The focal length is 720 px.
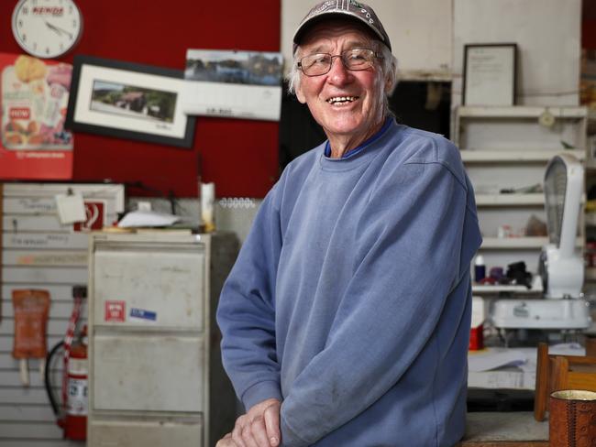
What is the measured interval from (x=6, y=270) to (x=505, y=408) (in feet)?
9.87

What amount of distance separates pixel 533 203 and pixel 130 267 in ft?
7.29

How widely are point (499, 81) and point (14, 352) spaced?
3.21 meters

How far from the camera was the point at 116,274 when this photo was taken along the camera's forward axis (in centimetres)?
358

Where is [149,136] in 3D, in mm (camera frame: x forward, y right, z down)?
(4320, -890, -518)

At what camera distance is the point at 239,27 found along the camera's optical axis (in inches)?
171

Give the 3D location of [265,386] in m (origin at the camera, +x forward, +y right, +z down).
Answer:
(1.56, -0.07, 0.35)

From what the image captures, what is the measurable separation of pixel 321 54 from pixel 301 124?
10.0 ft

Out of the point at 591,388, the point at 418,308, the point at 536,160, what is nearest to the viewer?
the point at 418,308

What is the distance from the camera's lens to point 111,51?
432 cm

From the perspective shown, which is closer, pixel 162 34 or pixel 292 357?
pixel 292 357

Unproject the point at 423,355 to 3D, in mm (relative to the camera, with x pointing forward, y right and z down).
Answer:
(1364, 236, 250)

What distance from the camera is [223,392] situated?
3873 millimetres

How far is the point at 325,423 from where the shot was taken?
1336mm

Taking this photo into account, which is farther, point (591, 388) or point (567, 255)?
point (567, 255)

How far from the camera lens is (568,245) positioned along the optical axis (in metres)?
2.87

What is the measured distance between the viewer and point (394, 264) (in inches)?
51.7

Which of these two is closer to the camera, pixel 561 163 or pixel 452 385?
pixel 452 385

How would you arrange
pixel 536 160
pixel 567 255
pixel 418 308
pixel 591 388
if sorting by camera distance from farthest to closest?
1. pixel 536 160
2. pixel 567 255
3. pixel 591 388
4. pixel 418 308

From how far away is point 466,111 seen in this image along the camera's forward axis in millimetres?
4055

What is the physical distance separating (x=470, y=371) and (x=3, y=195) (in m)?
2.96

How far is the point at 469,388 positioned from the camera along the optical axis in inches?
100

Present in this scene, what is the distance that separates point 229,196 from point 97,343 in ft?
4.02
